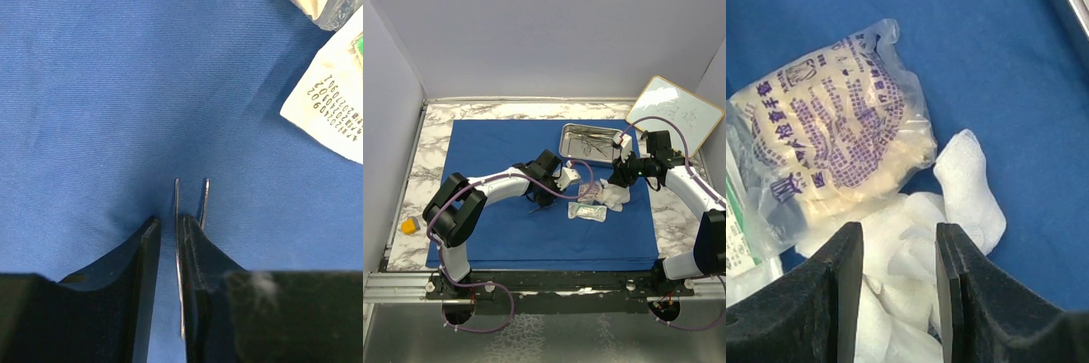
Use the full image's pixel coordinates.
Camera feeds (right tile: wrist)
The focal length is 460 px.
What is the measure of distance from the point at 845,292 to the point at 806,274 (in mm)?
15

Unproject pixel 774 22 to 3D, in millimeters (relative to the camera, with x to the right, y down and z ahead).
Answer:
(-71, -85, 247)

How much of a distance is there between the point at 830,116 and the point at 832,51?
3.4 centimetres

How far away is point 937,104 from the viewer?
0.774 ft

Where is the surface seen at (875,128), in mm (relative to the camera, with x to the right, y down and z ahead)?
(-14, -24, 205)

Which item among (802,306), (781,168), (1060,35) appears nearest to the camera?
(802,306)

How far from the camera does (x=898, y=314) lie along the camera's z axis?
0.208 metres

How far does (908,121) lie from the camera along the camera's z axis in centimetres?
20.6

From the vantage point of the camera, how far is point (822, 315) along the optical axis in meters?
0.085

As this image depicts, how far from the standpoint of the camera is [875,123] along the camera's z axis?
0.205m

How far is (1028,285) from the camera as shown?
0.753 ft

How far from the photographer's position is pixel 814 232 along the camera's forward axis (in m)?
0.213

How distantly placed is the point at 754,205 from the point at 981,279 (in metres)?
0.144

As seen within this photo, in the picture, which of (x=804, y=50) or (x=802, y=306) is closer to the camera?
(x=802, y=306)

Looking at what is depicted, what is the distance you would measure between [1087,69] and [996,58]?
0.146 ft

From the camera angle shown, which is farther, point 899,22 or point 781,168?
point 899,22

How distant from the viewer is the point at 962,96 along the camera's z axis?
233 millimetres
